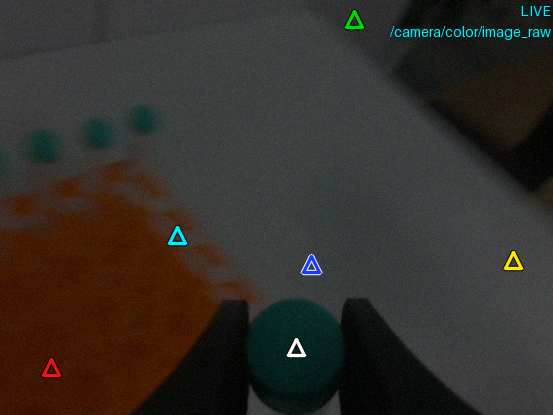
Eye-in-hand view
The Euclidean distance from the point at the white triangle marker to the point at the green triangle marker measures 103.8 cm.
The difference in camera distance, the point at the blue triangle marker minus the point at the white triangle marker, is 39.4 cm.
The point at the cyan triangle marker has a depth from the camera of 44.7 cm.
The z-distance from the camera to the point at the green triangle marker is 104.8 cm.
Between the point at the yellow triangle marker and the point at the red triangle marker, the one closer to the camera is the point at the red triangle marker.
